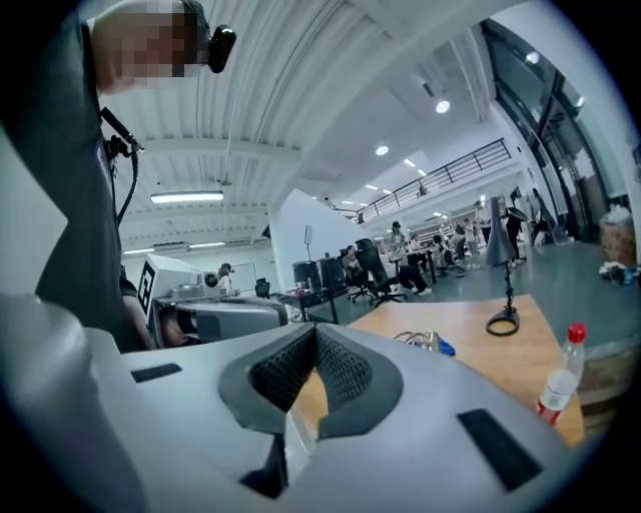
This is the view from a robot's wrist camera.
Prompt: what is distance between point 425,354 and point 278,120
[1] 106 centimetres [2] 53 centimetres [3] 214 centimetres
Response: [3]

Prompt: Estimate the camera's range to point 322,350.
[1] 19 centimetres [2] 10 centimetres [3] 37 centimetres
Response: [2]

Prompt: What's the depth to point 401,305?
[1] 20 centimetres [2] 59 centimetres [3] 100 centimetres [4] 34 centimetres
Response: [3]

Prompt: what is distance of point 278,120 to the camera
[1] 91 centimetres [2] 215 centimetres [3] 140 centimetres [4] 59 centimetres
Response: [3]

